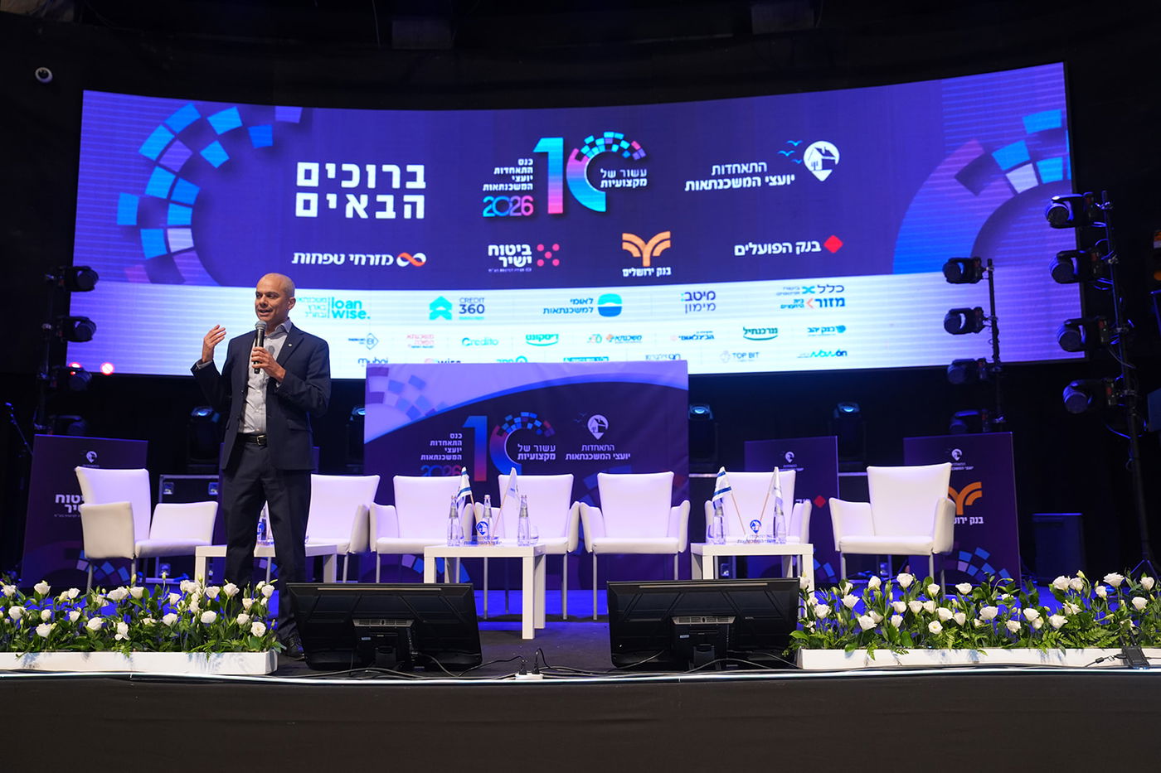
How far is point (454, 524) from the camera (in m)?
5.155
